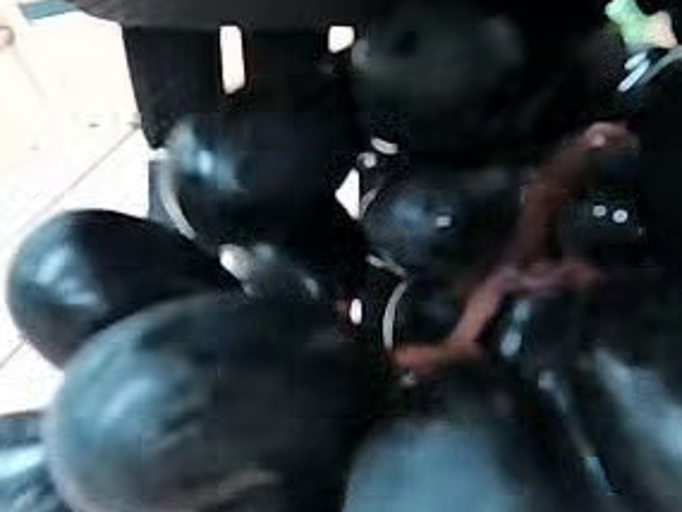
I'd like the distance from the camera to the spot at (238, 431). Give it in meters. 0.071 m, roughly.
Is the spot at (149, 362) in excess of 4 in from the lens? no
